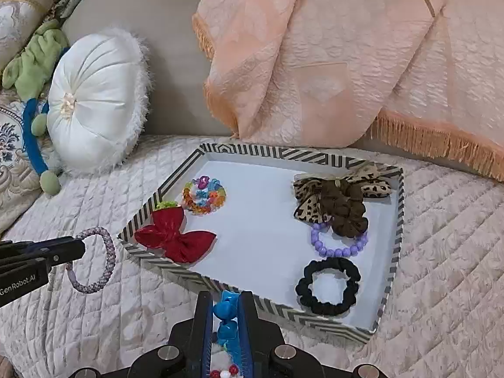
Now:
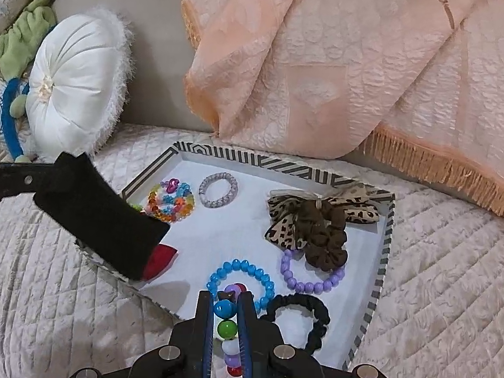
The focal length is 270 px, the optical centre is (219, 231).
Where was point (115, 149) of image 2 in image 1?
[141, 158]
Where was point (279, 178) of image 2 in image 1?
[299, 167]
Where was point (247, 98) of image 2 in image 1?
[262, 100]
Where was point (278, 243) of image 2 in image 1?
[306, 220]
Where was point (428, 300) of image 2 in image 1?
[444, 256]
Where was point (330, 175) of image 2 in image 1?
[345, 158]
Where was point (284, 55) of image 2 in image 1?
[291, 58]
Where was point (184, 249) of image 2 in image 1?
[222, 233]
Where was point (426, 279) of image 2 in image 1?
[440, 238]
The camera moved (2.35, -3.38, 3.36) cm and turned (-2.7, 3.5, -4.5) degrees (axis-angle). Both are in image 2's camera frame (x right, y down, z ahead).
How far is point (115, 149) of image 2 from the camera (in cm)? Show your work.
Match in image 1: (141, 158)
Lens distortion: too large to triangulate
Depth by eye ≈ 52.6 cm
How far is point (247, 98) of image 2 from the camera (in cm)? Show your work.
Match in image 1: (262, 100)
Lens distortion: too large to triangulate
Depth by eye ≈ 38.3 cm
